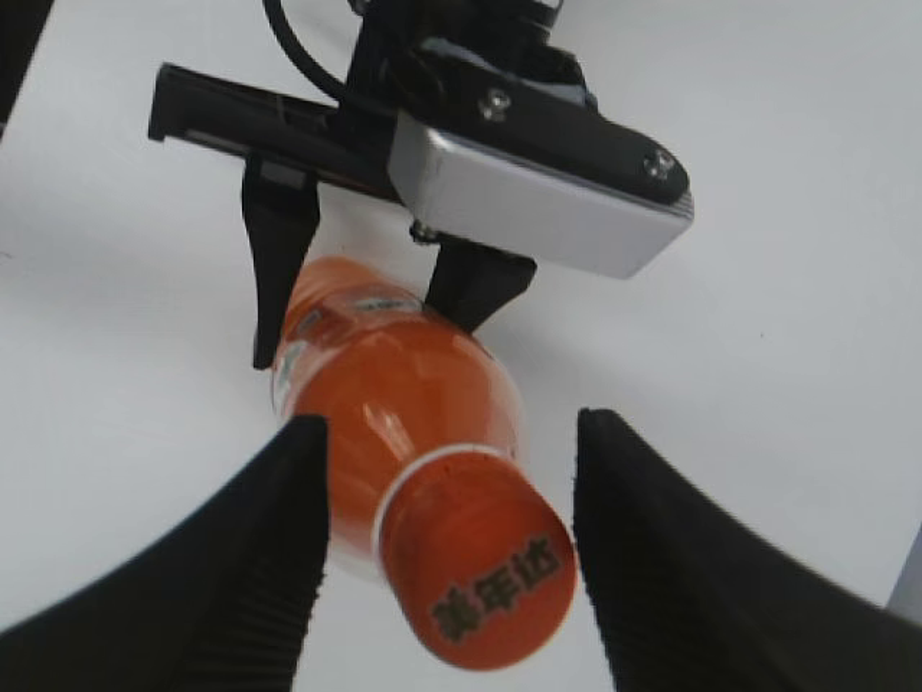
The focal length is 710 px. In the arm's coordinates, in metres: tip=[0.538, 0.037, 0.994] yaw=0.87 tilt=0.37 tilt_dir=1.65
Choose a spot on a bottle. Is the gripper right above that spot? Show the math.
Bottle: at (402, 376)
Spot straight below the gripper: (457, 467)
Error right in the picture ≈ -0.003 m
Error up in the picture ≈ 0.010 m
Picture right, in the arm's axes = (cos(yaw), sin(yaw)) = (cos(0.87), sin(0.87)) = (0.645, 0.764)
Picture up, in the arm's axes = (-sin(yaw), cos(yaw)) = (-0.764, 0.645)
Move = error right × picture right + error up × picture up = -0.003 × (0.645, 0.764) + 0.010 × (-0.764, 0.645) = (-0.010, 0.004) m
New position = tip + move = (0.538, 0.037) + (-0.010, 0.004) = (0.528, 0.041) m
Length of the move = √((-0.010)² + 0.004²) = 0.011 m
Lined up (within 0.02 m)? 0.011 < 0.02, so yes
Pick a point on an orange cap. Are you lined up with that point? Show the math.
Orange cap: at (481, 555)
Spot straight below the gripper: (457, 467)
Error right in the picture ≈ -0.001 m
Error up in the picture ≈ -0.008 m
Picture right, in the arm's axes = (cos(yaw), sin(yaw)) = (cos(0.87), sin(0.87)) = (0.645, 0.764)
Picture up, in the arm's axes = (-sin(yaw), cos(yaw)) = (-0.764, 0.645)
Move = error right × picture right + error up × picture up = -0.001 × (0.645, 0.764) + (-0.008) × (-0.764, 0.645) = (0.005, -0.006) m
New position = tip + move = (0.538, 0.037) + (0.005, -0.006) = (0.543, 0.031) m
Length of the move = √(0.005² + (-0.006)²) = 0.008 m
Lined up (within 0.02 m)? 0.008 < 0.02, so yes
